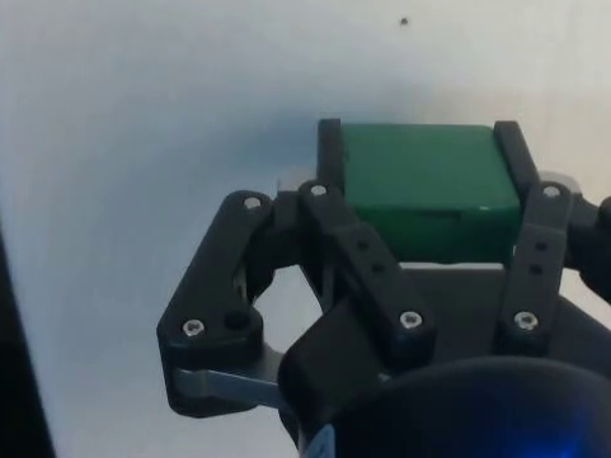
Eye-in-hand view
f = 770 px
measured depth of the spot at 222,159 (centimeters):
32.5
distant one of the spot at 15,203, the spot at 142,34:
spot at 15,203
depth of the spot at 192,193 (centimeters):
33.6
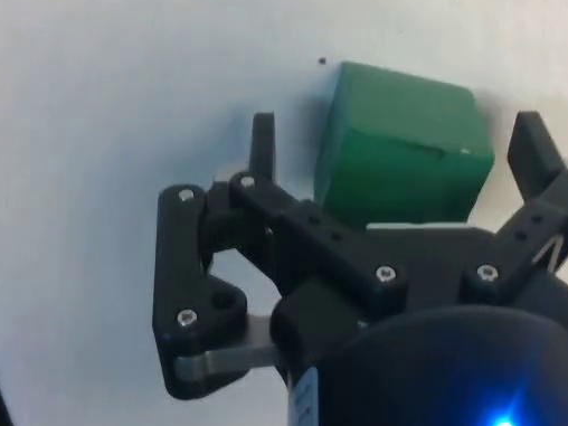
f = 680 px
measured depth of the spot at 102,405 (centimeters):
37.6
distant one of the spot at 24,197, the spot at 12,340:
spot at 12,340
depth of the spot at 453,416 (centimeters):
10.4
